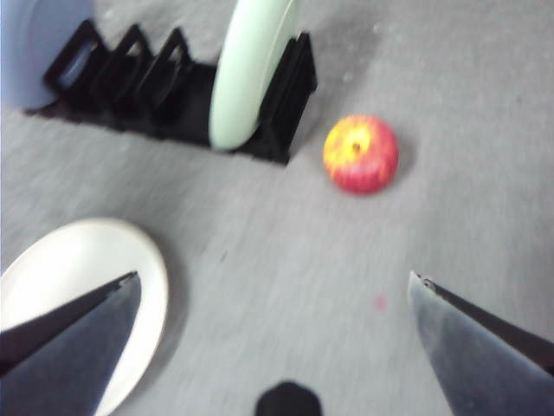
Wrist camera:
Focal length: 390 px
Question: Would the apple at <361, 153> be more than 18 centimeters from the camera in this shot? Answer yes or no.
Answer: Yes.

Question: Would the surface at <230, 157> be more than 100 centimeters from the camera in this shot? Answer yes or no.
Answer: No.

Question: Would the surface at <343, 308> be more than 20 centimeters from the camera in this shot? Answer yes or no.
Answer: Yes.

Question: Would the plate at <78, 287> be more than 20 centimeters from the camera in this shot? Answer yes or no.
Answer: Yes.

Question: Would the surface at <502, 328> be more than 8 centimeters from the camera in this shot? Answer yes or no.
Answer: Yes.

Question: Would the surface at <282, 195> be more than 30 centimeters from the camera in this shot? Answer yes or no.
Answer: Yes.

